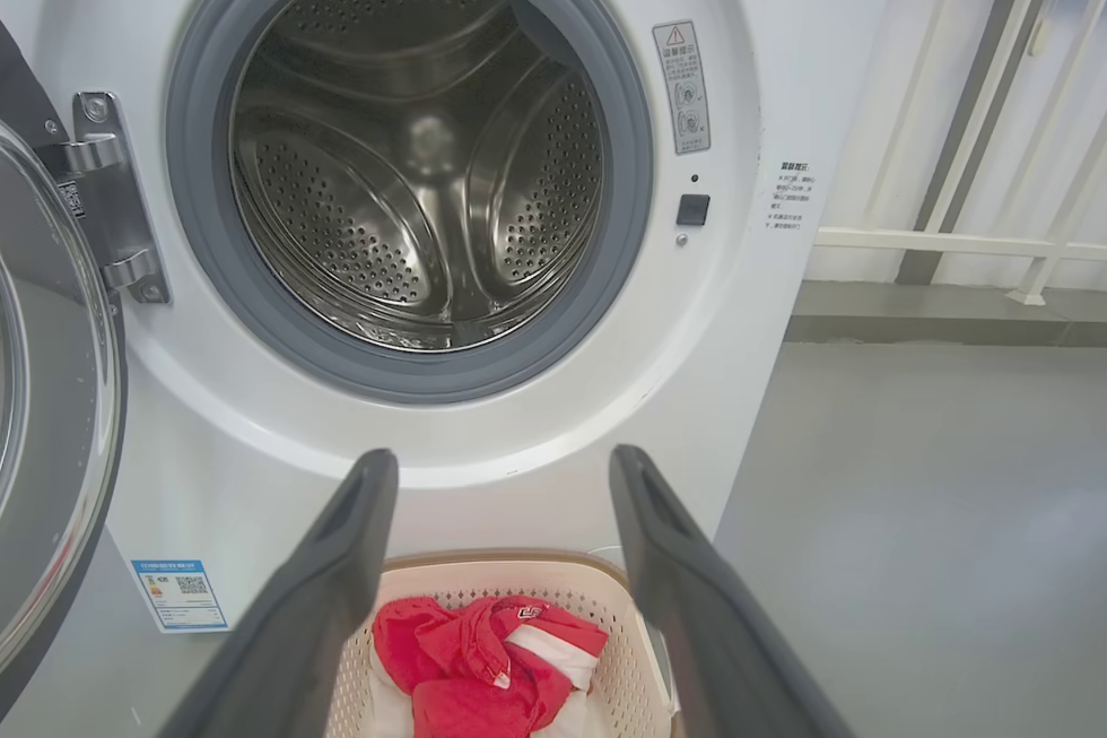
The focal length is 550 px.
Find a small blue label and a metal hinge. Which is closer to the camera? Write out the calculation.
Small blue label: at (177, 587), depth ≈ 56.3 cm
Metal hinge: at (92, 168), depth ≈ 34.0 cm
Comparison: 34.0 < 56.3
Answer: metal hinge
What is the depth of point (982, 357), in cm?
139.0
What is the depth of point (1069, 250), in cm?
148.4
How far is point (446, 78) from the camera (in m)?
0.653
